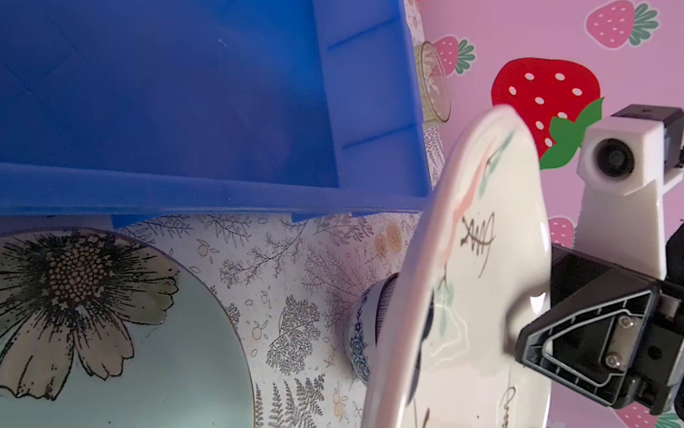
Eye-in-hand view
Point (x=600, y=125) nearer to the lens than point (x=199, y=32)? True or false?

True.

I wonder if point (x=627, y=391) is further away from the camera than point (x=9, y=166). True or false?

True.

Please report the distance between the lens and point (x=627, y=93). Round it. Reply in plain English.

26in, roughly.

